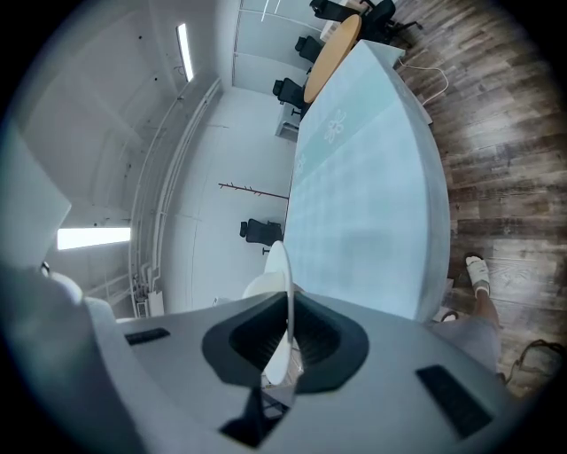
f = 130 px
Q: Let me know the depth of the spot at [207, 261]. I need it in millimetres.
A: ~2668 mm
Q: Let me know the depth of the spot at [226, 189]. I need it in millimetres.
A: ~2824 mm
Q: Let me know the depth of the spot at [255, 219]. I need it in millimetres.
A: ~2962 mm
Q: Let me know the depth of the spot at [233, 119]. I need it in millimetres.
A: ~2899 mm
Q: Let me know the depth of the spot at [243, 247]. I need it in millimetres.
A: ~2869 mm
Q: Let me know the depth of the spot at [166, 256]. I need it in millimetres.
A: ~2405 mm
